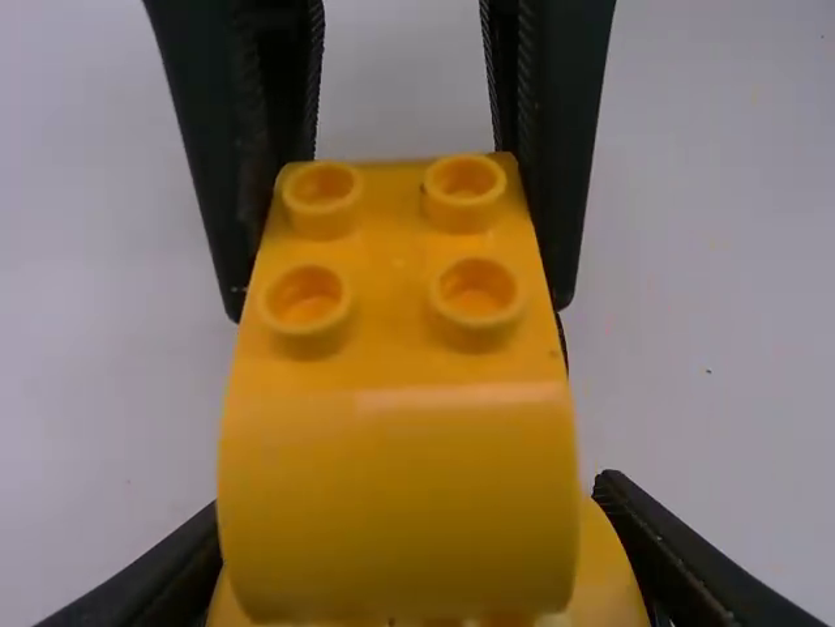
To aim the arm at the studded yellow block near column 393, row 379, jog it 0.004m left and 0.046m up.
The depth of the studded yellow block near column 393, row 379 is 0.048m.
